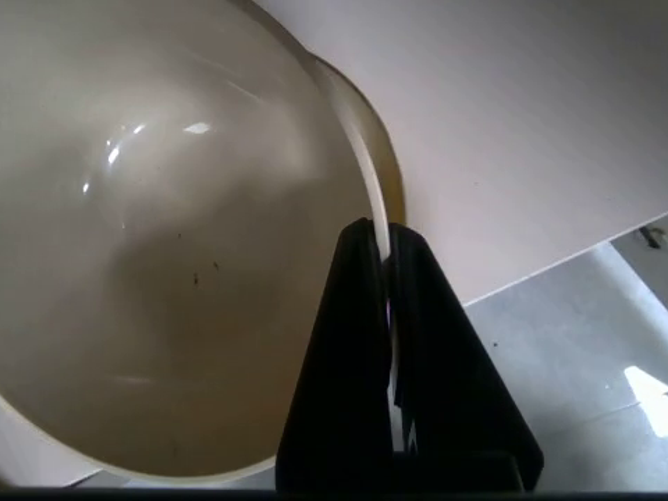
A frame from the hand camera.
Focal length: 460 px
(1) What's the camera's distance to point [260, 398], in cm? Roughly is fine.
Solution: Approx. 16 centimetres
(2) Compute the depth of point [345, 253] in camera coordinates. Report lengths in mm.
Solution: Approx. 109 millimetres
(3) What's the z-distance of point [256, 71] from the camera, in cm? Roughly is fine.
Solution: Approx. 15 centimetres
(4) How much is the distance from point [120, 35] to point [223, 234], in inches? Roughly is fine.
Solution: Approx. 3 inches
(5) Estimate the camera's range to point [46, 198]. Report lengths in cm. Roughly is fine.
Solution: Approx. 17 centimetres
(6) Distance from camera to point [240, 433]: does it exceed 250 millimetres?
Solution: No
